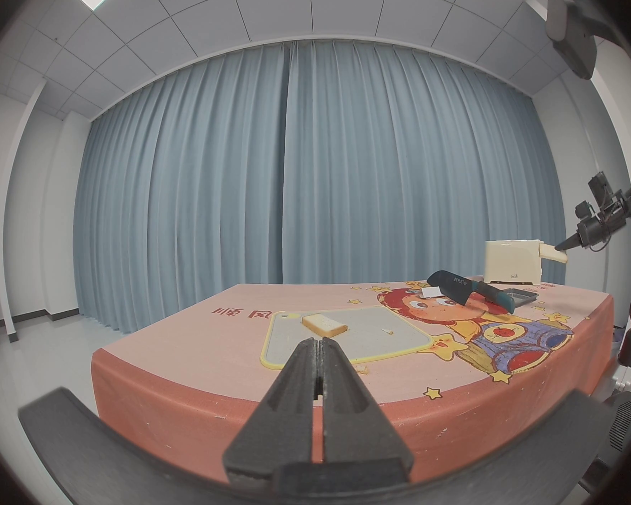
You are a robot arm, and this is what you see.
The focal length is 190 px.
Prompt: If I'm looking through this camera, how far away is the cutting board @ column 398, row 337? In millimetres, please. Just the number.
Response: 268

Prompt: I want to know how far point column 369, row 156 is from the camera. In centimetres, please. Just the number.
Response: 115.7

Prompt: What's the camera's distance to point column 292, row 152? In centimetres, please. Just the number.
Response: 114.3

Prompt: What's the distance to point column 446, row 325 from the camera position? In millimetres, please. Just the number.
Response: 289

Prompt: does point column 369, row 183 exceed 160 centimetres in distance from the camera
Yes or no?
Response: no

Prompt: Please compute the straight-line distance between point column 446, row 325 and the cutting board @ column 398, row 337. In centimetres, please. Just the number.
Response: 11.4

